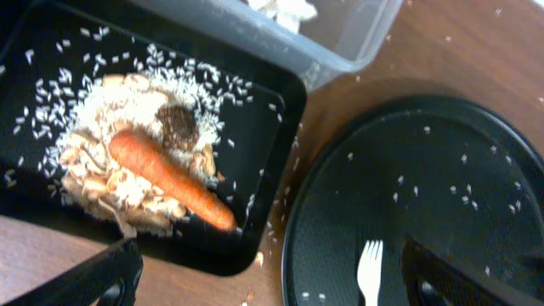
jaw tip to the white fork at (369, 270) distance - 23.6 centimeters.
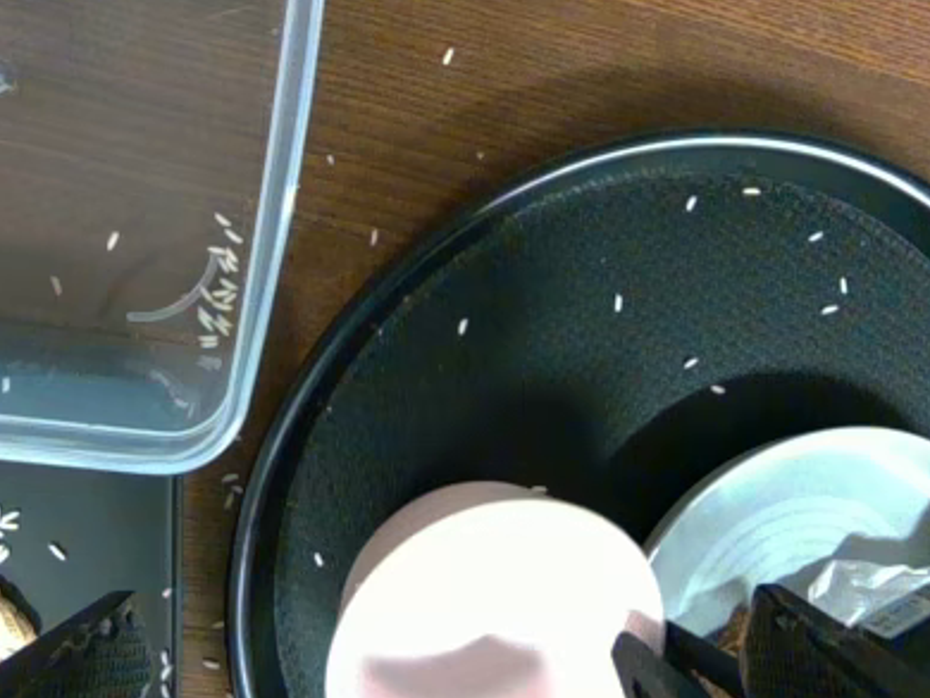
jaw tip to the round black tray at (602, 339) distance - 21.5 centimeters.
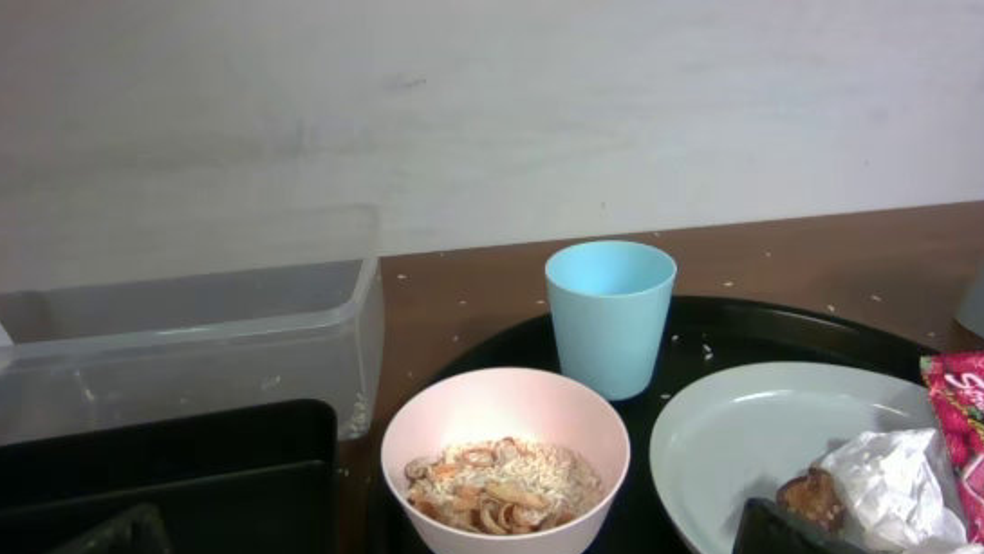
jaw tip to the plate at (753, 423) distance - 30.5 centimeters.
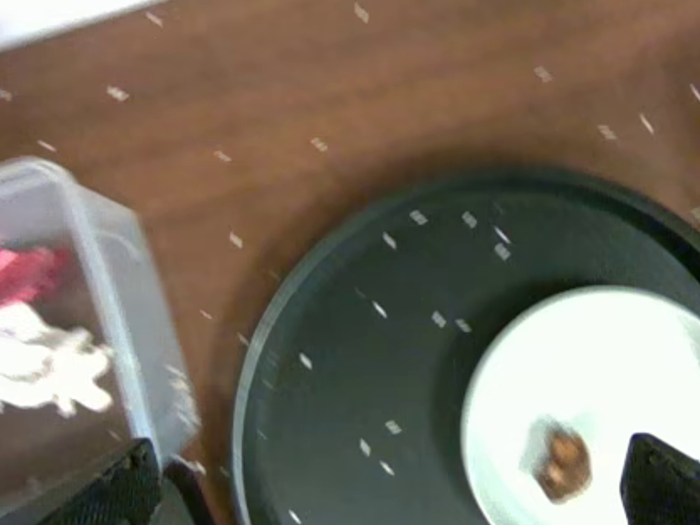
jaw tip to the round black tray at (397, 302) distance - 27.2 centimeters.
